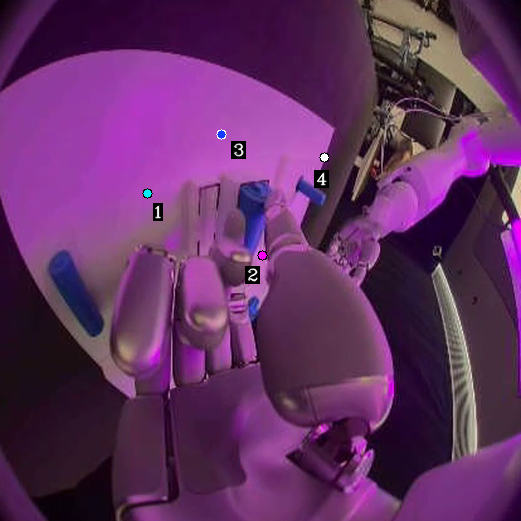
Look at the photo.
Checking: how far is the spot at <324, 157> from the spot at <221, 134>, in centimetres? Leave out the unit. 24.1
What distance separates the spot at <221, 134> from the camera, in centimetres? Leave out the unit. 11.2
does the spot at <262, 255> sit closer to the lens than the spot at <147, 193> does no
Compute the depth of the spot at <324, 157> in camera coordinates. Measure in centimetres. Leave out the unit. 28.5
